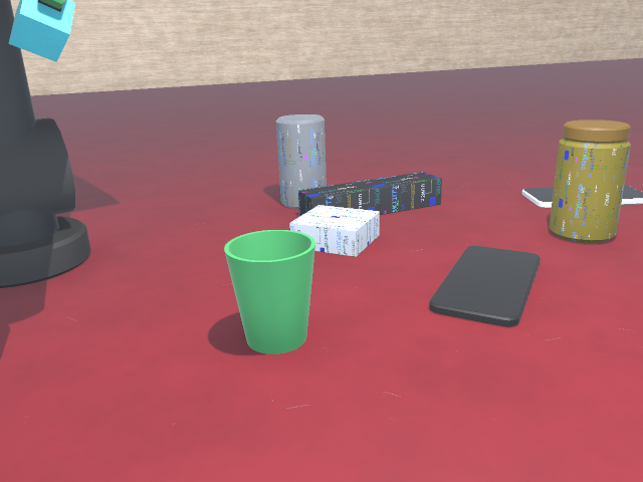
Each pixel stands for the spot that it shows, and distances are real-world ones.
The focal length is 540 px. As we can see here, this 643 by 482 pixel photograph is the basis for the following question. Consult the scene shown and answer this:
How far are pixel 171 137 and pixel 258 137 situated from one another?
234 mm

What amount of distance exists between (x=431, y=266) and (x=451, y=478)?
11.25 inches

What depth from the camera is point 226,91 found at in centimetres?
260.0

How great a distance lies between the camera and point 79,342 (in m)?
0.434

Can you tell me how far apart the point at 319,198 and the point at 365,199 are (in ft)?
0.210

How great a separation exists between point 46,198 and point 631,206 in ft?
2.316

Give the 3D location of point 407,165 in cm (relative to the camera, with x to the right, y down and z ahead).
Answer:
(15.6, -13.8, 98.9)

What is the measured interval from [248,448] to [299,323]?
0.112 meters

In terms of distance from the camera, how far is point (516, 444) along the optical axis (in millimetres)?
310

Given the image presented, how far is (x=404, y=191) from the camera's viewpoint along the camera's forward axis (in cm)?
72.1

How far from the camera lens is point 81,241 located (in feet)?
1.926

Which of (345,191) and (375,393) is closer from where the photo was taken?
(375,393)

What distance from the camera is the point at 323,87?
262.1 cm

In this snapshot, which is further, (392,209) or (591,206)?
(392,209)

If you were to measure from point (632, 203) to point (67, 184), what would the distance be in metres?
0.692

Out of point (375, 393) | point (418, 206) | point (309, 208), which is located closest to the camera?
point (375, 393)

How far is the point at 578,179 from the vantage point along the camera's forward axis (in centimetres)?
57.5

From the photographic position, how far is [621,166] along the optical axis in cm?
56.4

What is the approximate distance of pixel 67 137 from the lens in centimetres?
144.7

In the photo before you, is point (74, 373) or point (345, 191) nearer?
point (74, 373)

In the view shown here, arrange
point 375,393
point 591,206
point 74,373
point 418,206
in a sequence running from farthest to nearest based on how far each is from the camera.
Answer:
point 418,206, point 591,206, point 74,373, point 375,393

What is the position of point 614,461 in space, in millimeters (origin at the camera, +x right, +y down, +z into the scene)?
(159, 120, 295)

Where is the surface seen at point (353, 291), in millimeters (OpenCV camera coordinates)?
(29, 47, 504)
